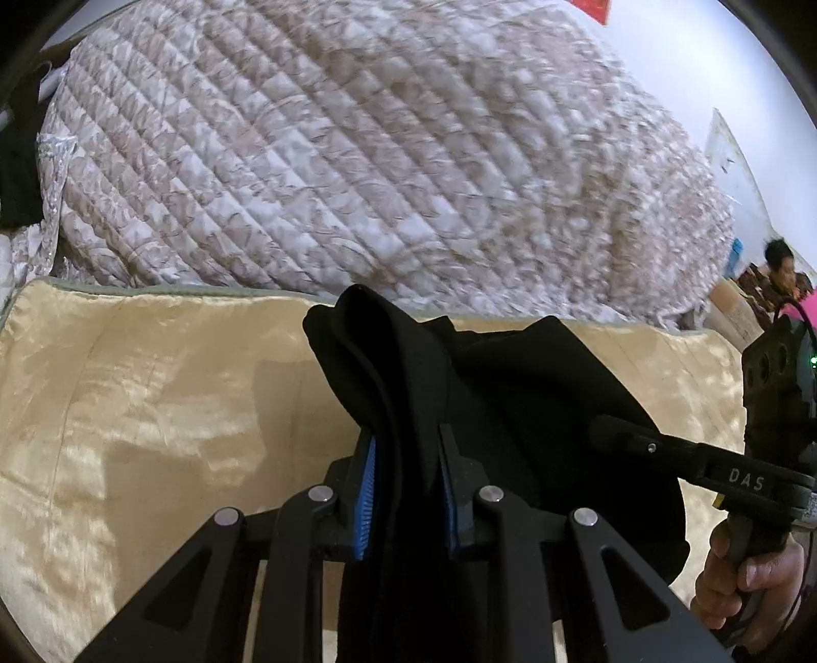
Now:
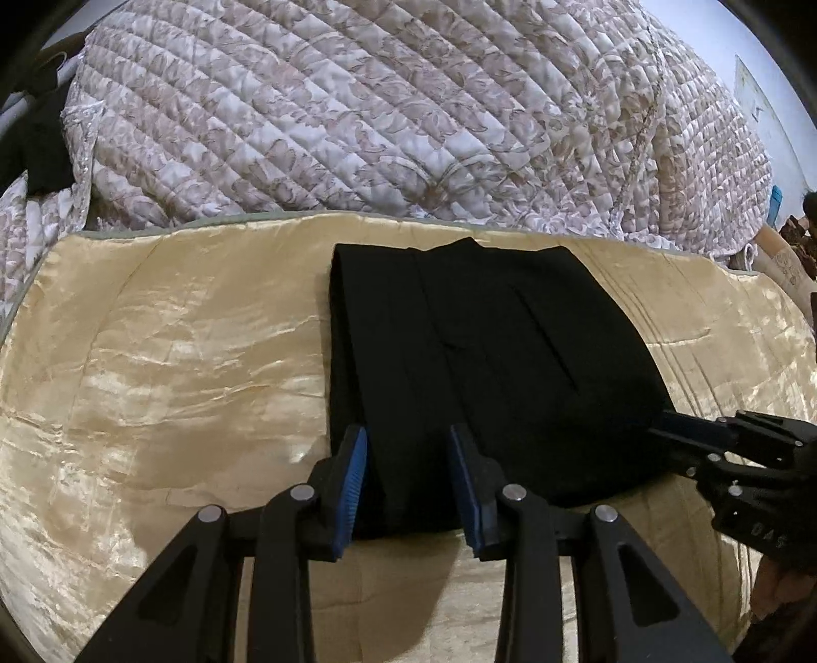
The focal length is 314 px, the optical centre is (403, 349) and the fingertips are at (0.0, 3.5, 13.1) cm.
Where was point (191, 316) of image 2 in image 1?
[154, 399]
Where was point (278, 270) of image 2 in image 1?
[233, 360]
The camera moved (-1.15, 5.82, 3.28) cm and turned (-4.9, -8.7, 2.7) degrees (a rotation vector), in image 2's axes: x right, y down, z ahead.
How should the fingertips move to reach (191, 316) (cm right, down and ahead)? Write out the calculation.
Same point in image 1: (154, 399)
Lens distortion: too large to triangulate
Estimated depth ≈ 20.1 cm
Right of the camera ≈ -16.3 cm
Down from the camera ≈ -2.5 cm
From the fingertips = (right, down, depth) - fingertips = (-16.3, -2.5, 20.1) - (0.0, 3.5, 13.1) = (-16.3, -6.0, 7.0) cm
Between the fingers? no
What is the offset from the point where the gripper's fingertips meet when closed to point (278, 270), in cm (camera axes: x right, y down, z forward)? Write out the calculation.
Same point in image 1: (233, 360)
Lens distortion: too large to triangulate
Estimated depth ≈ 23.5 cm
Right of the camera ≈ -10.1 cm
Down from the camera ≈ -6.4 cm
From the fingertips = (right, down, depth) - fingertips = (-10.1, -6.4, 23.5) - (0.0, 3.5, 13.1) = (-10.1, -9.9, 10.4) cm
Between the fingers? no
